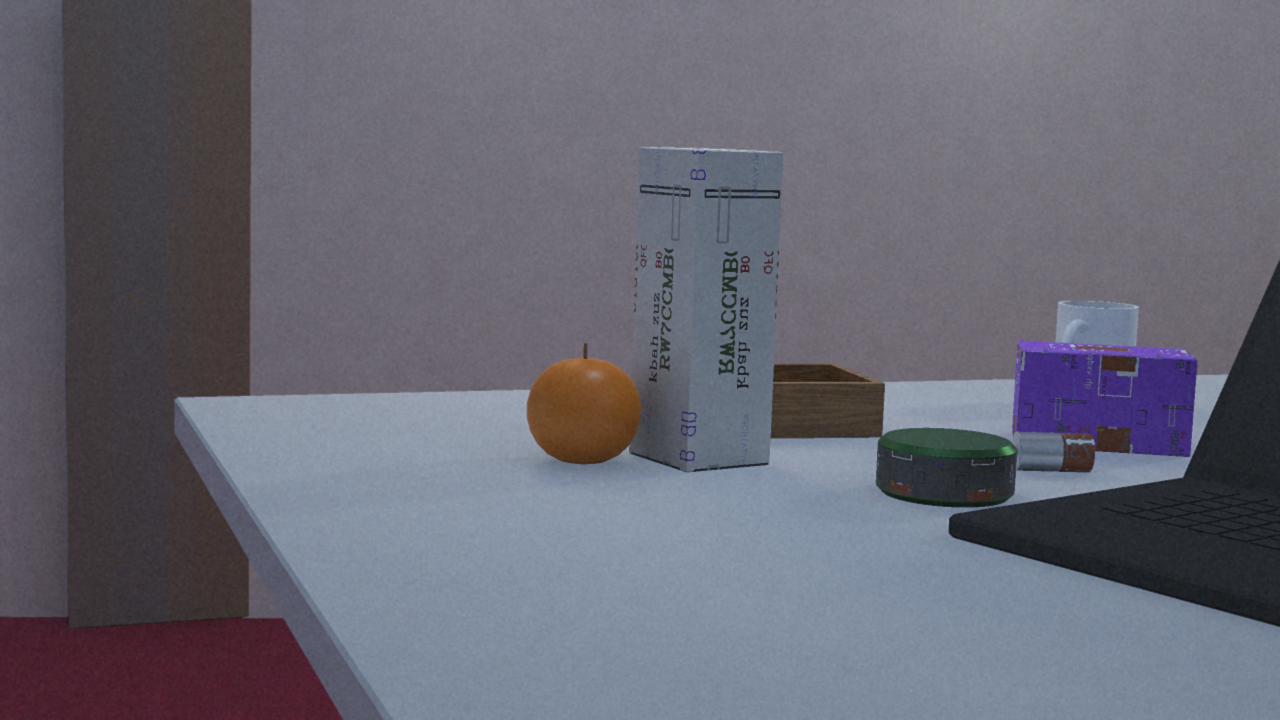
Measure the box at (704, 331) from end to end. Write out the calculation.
Physical size ≈ 20.6 cm
Edges: (700, 470), (711, 149)
Size in the image = √((711 - 700)² + (470 - 149)²) = 321 px
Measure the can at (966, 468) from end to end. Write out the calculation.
Physical size ≈ 8.2 cm
Edges: (877, 463), (1015, 471)
Size in the image = √((1015 - 877)² + (471 - 463)²) = 138 px
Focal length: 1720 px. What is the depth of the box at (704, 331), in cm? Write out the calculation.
Depth = focal length × physical size / size in the image = 1720 × 20.6 / 321 = 110.4 cm
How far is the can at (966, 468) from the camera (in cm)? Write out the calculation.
Depth = focal length × physical size / size in the image = 1720 × 8.2 / 138 = 102.2 cm
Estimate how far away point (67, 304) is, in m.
3.446
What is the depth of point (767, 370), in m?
1.133
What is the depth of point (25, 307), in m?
3.528
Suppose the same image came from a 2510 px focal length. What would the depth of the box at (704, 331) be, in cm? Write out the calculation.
Depth = focal length × physical size / size in the image = 2510 × 20.6 / 321 = 161.1 cm
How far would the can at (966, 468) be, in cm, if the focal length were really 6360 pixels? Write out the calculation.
Depth = focal length × physical size / size in the image = 6360 × 8.2 / 138 = 377.9 cm
